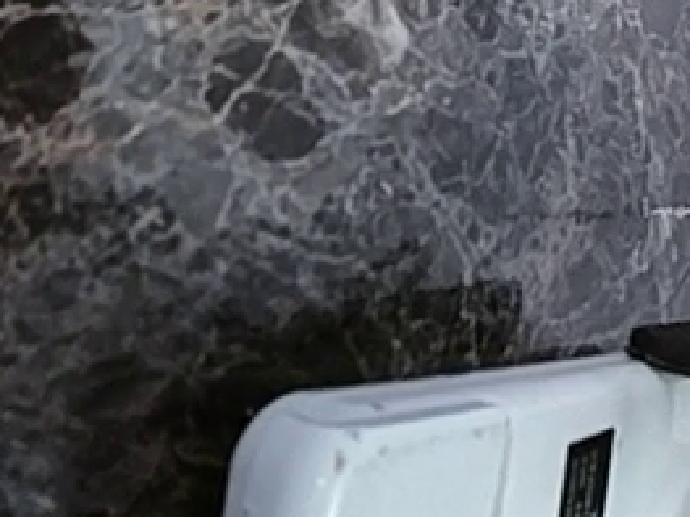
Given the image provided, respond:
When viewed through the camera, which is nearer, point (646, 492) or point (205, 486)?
point (205, 486)

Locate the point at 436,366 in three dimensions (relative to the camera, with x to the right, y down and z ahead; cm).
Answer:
(1.4, 1.6, 13.6)

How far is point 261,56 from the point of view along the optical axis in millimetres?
110

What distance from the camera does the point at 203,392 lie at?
0.101 metres

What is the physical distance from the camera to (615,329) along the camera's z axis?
187 millimetres

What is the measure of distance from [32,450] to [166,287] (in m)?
0.024

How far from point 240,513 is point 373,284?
0.048 metres

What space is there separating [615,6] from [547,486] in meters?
0.122

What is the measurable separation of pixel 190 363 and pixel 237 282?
0.012 meters

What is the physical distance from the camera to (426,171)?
0.445 ft

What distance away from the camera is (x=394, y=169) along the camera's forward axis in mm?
130

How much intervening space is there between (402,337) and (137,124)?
5.3 centimetres

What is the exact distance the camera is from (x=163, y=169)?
9.8cm

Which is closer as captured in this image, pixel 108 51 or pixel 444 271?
pixel 108 51

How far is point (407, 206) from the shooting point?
13.2 cm

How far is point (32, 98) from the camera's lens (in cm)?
8.6

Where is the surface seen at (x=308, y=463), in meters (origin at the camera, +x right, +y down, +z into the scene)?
(-0.003, 0.019, 0.083)

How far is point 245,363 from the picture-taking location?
10.7 cm

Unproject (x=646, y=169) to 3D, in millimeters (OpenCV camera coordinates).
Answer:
(71, -20, 204)

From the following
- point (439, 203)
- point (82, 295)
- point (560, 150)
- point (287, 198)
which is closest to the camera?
point (82, 295)

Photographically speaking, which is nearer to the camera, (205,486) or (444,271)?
(205,486)

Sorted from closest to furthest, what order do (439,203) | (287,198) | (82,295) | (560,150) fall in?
1. (82,295)
2. (287,198)
3. (439,203)
4. (560,150)
